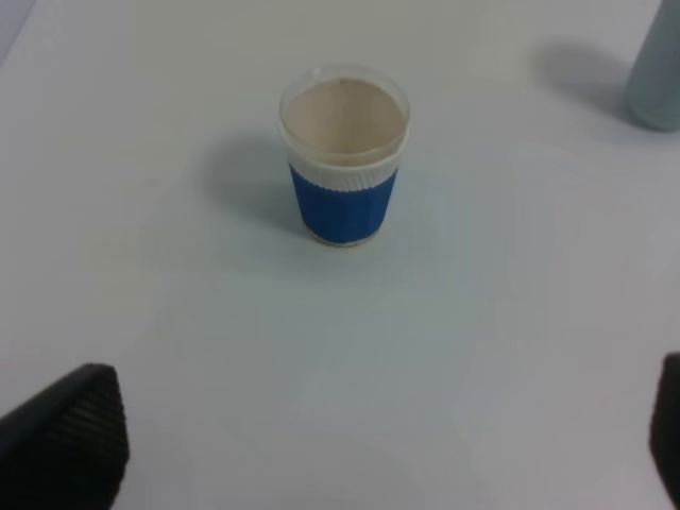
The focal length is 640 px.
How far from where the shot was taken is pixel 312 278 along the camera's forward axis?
1.343 ft

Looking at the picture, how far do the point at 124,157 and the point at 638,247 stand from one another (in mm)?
361

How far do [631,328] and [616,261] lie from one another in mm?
51

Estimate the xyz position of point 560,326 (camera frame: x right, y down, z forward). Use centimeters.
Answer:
(13.2, 4.5, 38.8)

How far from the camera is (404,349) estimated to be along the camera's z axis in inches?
14.88

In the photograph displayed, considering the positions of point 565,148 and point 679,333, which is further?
point 565,148

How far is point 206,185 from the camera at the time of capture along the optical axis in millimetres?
459

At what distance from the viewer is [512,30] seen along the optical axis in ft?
1.881

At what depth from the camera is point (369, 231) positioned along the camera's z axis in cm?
41.7

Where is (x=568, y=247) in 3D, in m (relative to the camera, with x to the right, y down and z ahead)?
(0.151, -0.003, 0.427)

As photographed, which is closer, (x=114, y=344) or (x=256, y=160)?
(x=114, y=344)

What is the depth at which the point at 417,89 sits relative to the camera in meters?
0.525

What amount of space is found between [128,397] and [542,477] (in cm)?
22.3

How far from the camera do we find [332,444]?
341mm

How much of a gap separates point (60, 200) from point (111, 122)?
0.268ft

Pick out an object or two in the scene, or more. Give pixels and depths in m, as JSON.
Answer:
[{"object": "blue sleeve", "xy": [342, 209], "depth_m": 0.384}]

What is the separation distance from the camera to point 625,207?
44.8 centimetres
